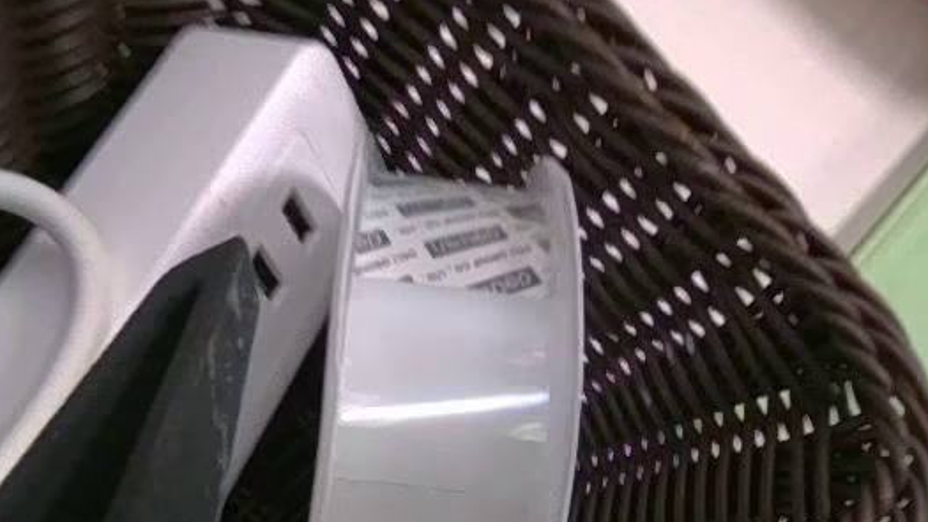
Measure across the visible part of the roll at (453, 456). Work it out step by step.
True span: about 3.8 cm
Edge pixels: (320, 440), (574, 471)
Apparent span = sqrt((574 - 320)^2 + (471 - 440)^2) = 256 px
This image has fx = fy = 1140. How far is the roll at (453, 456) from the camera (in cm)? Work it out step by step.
Distance = focal length * true span / apparent span = 1140 * 3.8 / 256 = 16.9 cm
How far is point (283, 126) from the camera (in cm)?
20.9
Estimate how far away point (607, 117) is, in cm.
21.5
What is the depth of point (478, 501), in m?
0.167
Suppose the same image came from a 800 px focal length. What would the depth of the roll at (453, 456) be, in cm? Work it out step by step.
Distance = focal length * true span / apparent span = 800 * 3.8 / 256 = 11.9 cm
